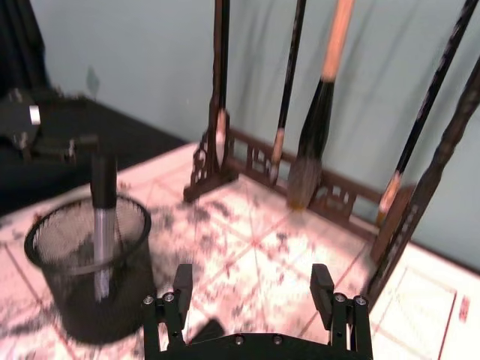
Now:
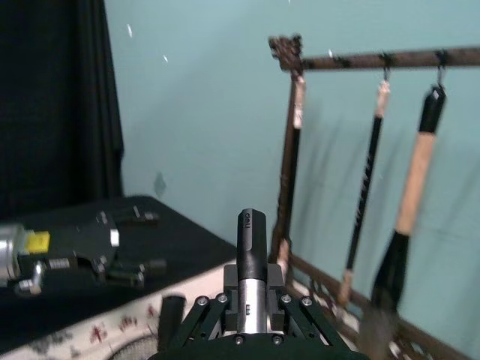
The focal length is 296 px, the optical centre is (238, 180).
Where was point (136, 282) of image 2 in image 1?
[67, 158]
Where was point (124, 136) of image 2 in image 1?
[40, 24]
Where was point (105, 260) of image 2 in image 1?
[27, 137]
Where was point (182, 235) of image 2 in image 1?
[123, 130]
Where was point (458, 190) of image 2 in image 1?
[386, 51]
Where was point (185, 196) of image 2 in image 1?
[122, 91]
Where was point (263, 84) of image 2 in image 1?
out of view
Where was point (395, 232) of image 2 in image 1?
[320, 81]
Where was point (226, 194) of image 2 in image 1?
[165, 83]
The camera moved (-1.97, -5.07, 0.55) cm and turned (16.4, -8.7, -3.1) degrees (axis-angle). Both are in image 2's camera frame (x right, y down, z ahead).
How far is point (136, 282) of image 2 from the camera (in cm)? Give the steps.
Same point in image 1: (67, 158)
Lens distortion: small
Without the rotation = (67, 158) rotated by (-16.4, 8.7, 3.1) degrees = (120, 235)
Parallax in y = 235 − 282 = -47 px
Pixels from centre = 235 − 180 = 55 px
Depth = (focal length × move down − pixels from centre × move ahead) / parallax = (296 × (-5.07) − 55 × 0.55) / (-47) = (-1500.72 − 30.25) / (-47) = -1530.97 / (-47) = 32.6 cm
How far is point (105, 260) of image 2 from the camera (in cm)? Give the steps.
Same point in image 1: (27, 137)
Lens distortion: small
Without the rotation = (27, 137) rotated by (-16.4, 8.7, 3.1) degrees = (90, 213)
Parallax in y = 213 − 260 = -47 px
Pixels from centre = 213 − 180 = 33 px
Depth = (focal length × move down − pixels from centre × move ahead) / parallax = (296 × (-5.07) − 33 × 0.55) / (-47) = (-1500.72 − 18.15) / (-47) = -1518.87 / (-47) = 32.3 cm
